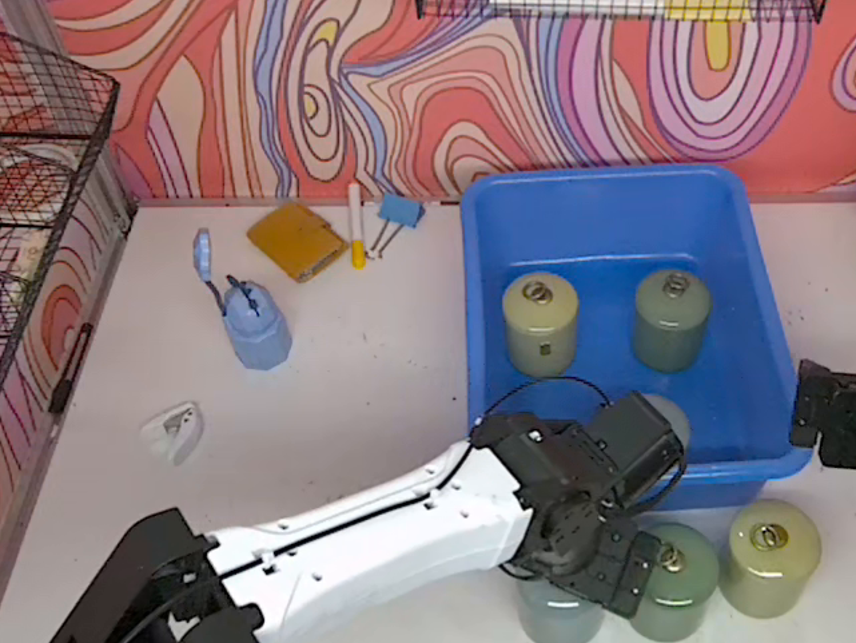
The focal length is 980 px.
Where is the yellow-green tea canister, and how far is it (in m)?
(773, 544), 0.836 m
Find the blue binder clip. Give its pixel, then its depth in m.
(397, 211), 1.207 m
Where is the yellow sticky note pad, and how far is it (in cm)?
(301, 243), 117.3 cm
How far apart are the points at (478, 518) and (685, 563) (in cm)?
34.0
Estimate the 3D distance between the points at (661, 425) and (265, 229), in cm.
69.2
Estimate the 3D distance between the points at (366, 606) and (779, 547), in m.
0.445
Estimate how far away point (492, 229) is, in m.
1.076
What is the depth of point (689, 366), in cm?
105.9
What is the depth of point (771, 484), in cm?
95.2
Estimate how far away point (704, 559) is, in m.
0.831
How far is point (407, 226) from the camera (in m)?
1.204
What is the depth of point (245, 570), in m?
0.464
